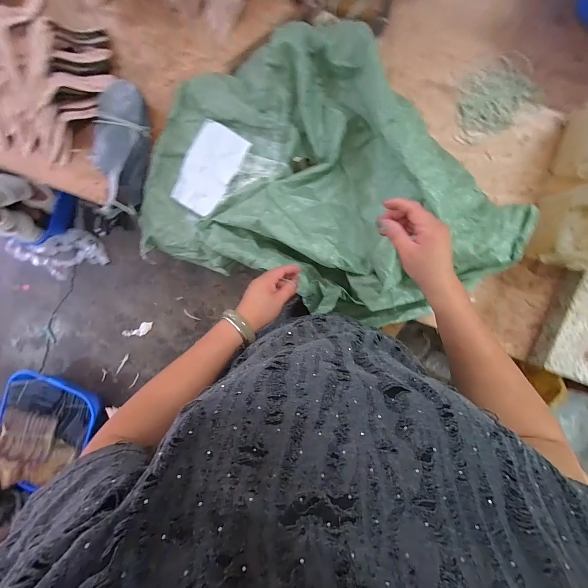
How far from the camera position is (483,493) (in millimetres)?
166

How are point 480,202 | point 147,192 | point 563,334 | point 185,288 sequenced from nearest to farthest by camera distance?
point 480,202
point 563,334
point 147,192
point 185,288

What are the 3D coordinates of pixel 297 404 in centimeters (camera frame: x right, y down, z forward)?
(0.2, 8.1, 20.3)

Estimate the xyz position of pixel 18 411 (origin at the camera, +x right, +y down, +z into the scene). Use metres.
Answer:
(-1.359, 0.580, 1.369)

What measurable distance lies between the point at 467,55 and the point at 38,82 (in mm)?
954

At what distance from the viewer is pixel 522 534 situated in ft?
0.50

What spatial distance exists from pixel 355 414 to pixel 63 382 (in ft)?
6.10

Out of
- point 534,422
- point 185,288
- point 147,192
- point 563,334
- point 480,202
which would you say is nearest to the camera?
point 534,422

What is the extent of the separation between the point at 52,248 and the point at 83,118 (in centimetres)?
118.4

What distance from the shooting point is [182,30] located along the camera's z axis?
677 millimetres

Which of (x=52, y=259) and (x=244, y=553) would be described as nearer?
(x=244, y=553)

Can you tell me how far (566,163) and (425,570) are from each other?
73.4 cm

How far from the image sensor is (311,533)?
142 mm

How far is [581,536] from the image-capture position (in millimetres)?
159

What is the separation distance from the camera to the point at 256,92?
624 millimetres

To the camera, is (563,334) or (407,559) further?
(563,334)

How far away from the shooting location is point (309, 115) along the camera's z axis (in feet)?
1.95

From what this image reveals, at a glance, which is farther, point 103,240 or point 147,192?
point 103,240

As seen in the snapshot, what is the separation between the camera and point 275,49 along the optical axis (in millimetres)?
550

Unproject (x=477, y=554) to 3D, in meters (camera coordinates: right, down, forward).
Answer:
(0.096, 0.136, 0.145)

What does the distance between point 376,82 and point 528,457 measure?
558 millimetres

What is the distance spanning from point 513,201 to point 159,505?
0.77 metres

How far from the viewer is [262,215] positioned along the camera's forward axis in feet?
1.82
